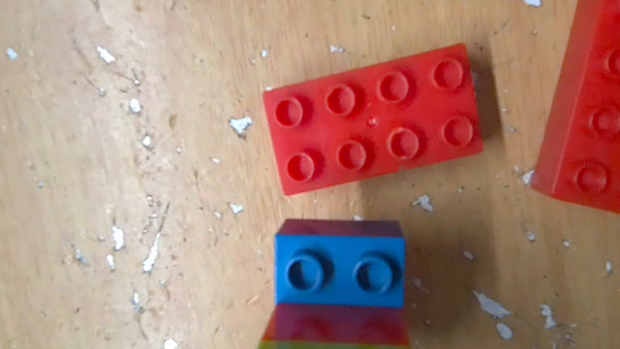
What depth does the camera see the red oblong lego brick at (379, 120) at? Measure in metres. About 0.152 metres.
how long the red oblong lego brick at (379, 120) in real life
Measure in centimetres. I make the red oblong lego brick at (379, 120) about 6.2 centimetres.
